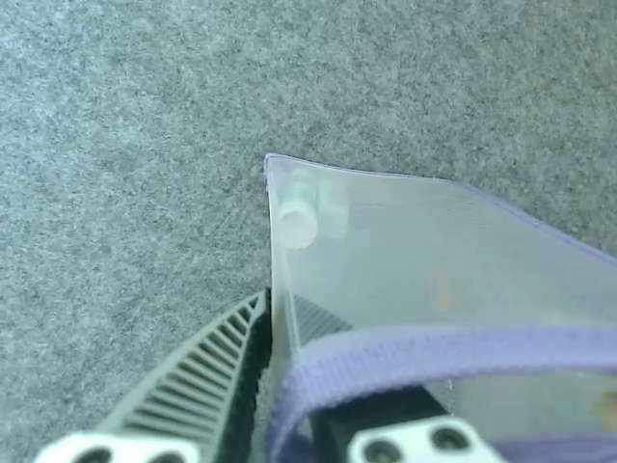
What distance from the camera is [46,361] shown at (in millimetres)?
242

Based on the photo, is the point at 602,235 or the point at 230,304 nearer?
the point at 230,304

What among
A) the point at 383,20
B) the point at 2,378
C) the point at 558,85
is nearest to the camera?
the point at 2,378

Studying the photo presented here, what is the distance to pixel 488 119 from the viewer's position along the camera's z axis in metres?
0.313

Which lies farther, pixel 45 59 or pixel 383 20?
pixel 383 20

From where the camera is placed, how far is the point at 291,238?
0.262 m

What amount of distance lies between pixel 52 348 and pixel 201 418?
0.672 ft

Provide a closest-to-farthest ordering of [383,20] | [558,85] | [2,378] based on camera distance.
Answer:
1. [2,378]
2. [383,20]
3. [558,85]

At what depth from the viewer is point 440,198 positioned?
11.51 inches

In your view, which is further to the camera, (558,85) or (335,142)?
(558,85)

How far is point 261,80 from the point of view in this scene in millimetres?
278

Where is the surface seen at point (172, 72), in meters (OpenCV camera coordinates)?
(-0.083, -0.097, 0.266)

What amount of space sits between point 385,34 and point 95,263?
0.776 ft

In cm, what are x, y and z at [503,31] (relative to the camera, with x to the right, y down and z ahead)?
(14.3, -14.6, 32.0)

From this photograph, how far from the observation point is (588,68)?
0.336 meters

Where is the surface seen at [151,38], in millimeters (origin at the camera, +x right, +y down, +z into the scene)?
(-94, -117, 265)

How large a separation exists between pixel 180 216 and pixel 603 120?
32.2cm

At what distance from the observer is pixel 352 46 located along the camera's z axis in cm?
29.3

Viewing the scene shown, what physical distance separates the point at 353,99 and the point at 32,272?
0.220 meters

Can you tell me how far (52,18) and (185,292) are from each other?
0.177 m

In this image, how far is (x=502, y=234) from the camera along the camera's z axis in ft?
0.956

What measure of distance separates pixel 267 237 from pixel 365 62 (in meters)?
0.136

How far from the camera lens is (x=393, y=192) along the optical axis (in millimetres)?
285
